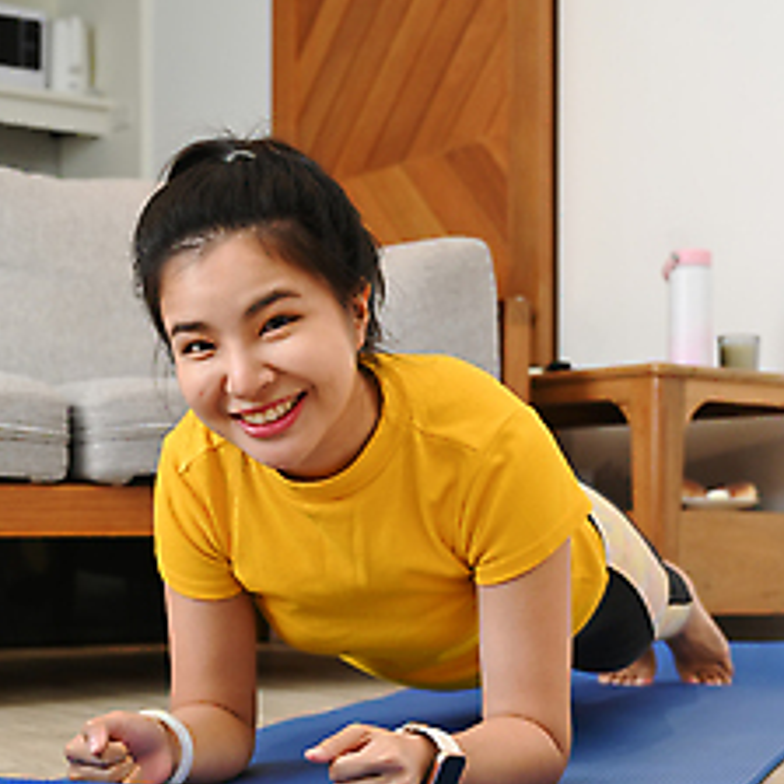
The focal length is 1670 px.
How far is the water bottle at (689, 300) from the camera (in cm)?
286.0
